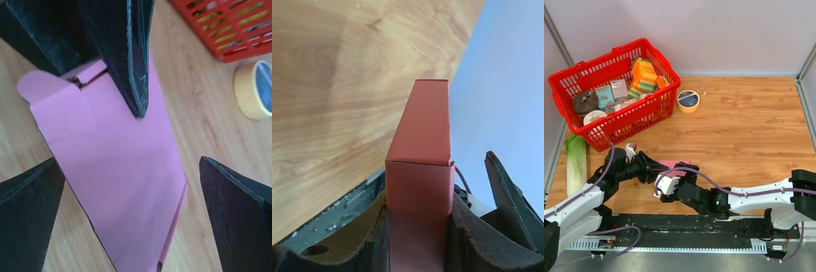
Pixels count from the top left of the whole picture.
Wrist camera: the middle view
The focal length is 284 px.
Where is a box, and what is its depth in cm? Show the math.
Location: (420, 174)
Edges: (387, 194), (453, 194)
Size in pixels = 453 - 387 = 66 px
Physical size ~ 2.7 cm
Distance = focal length * physical size / size in pixels = 284 * 2.7 / 66 = 11.6 cm
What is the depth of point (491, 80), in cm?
76.4
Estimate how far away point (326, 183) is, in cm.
29.5
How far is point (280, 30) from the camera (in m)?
0.153
